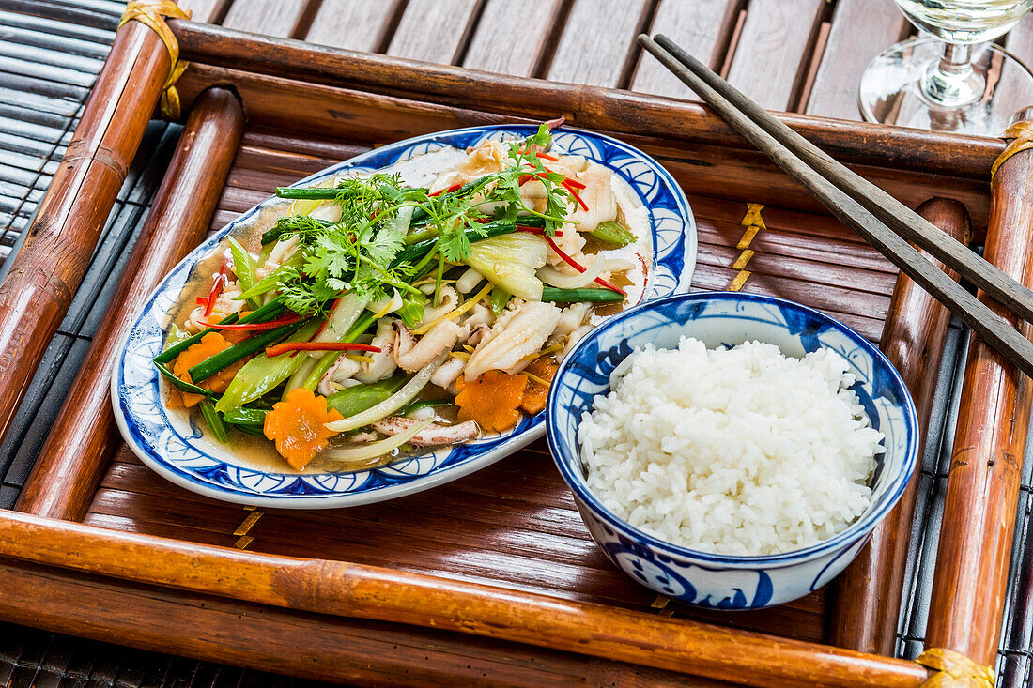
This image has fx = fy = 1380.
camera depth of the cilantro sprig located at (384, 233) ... 519 mm
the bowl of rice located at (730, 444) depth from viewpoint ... 436 mm
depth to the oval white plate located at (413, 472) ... 484 mm
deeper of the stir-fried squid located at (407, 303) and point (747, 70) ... Point (747, 70)
